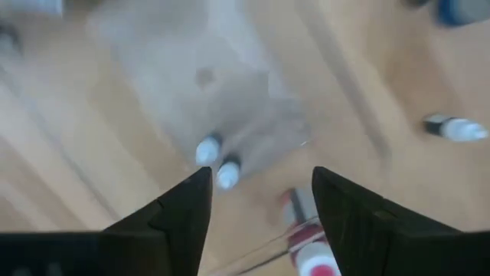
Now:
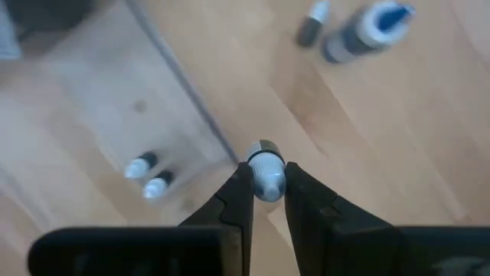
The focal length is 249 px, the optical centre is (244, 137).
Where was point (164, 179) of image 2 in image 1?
[231, 163]
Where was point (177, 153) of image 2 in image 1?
[245, 134]
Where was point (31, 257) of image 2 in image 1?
on the gripper
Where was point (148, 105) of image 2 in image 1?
[213, 75]
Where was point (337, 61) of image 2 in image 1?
[453, 23]
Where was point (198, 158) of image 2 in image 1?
[270, 140]
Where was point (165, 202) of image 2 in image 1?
[228, 190]
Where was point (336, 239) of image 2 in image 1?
on the gripper
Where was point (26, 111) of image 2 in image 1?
[68, 82]
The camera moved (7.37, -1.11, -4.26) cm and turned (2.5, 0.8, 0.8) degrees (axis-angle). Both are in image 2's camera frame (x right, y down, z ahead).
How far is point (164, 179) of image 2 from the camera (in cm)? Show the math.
Match in image 1: (231, 163)
Lens distortion: small
With the camera's turn undone = (231, 163) rotated by (-2.5, -0.8, -0.8) degrees = (228, 174)
Parallax in x = 228 − 164 = 64 px
Pixels from centre = 228 − 244 = -16 px
Depth = (focal length × move right − pixels from centre × move ahead) / parallax = (249 × 7.37 − (-16) × (-4.26)) / 64 = (1835.13 − 68.16) / 64 = 1766.97 / 64 = 27.6 cm
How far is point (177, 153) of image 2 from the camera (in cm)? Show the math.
Match in image 1: (245, 134)
Lens distortion: small
With the camera's turn undone = (245, 134) rotated by (-2.5, -0.8, -0.8) degrees = (242, 145)
Parallax in x = 242 − 177 = 65 px
Pixels from centre = 242 − 244 = -2 px
Depth = (focal length × move right − pixels from centre × move ahead) / parallax = (249 × 7.37 − (-2) × (-4.26)) / 65 = (1835.13 − 8.52) / 65 = 1826.61 / 65 = 28.1 cm
